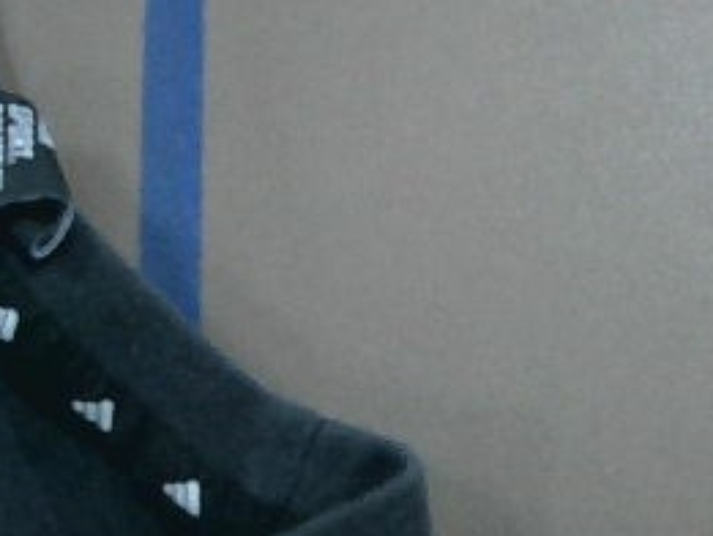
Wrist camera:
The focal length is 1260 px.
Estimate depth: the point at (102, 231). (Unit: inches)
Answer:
Roughly 7.7 inches
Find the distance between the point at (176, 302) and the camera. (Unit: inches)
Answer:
Roughly 7.6 inches
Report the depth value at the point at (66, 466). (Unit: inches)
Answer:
Roughly 7.2 inches
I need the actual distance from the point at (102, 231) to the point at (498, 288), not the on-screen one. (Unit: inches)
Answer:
Roughly 2.4 inches
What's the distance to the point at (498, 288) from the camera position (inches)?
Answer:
Roughly 7.4 inches
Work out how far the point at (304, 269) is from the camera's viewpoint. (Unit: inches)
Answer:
Roughly 7.5 inches
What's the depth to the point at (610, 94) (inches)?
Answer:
Roughly 7.6 inches
